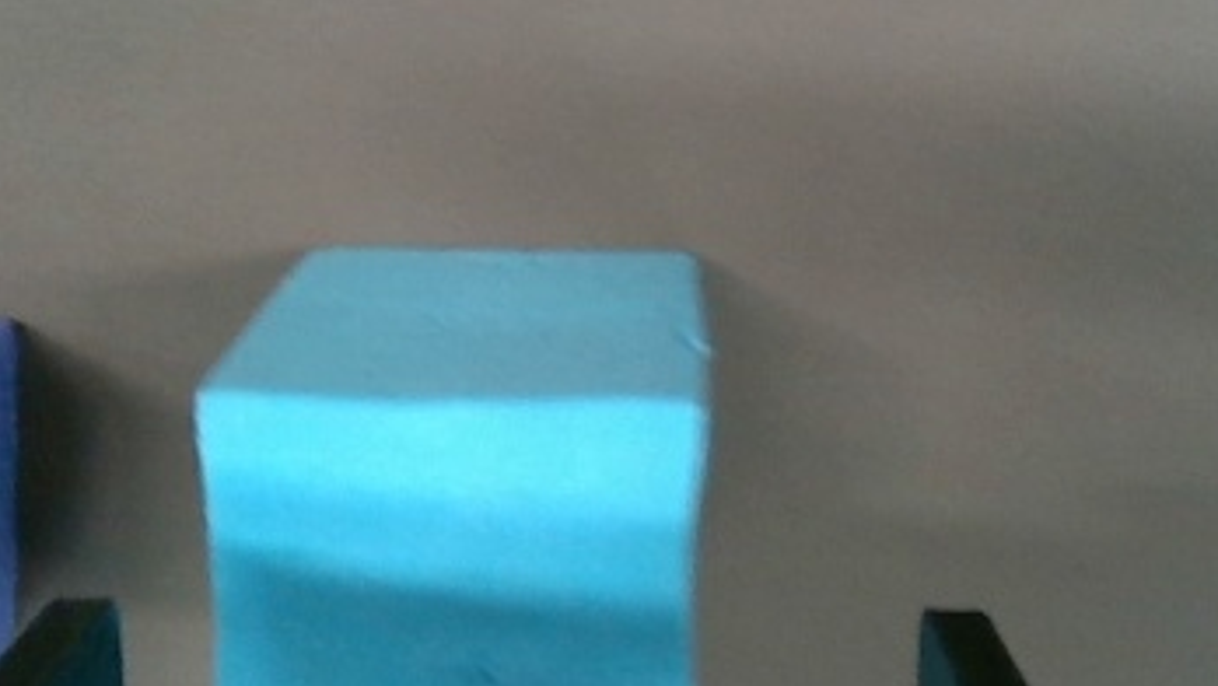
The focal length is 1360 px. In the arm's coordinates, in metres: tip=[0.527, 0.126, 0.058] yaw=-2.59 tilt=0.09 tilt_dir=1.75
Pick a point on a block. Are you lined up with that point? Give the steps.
Block: at (456, 523)
Going straight down, the gripper lands at: (534, 620)
Error right in the image: about -0.009 m
Error up in the image: about 0.014 m
Image right, in the arm's axes = (cos(yaw), sin(yaw)) = (cos(-2.59), sin(-2.59)) = (-0.852, -0.524)
Image up, in the arm's axes = (-sin(yaw), cos(yaw)) = (0.524, -0.852)
Move = error right * image right + error up * image up = -0.009 * (-0.852, -0.524) + 0.014 * (0.524, -0.852) = (0.015, -0.007) m
Target = tip + move = (0.527, 0.126) + (0.015, -0.007) = (0.542, 0.119) m
Length of the move = sqrt(0.015^2 + (-0.007)^2) = 0.017 m
Lined up (within 0.02 m)? 0.017 < 0.02, so yes
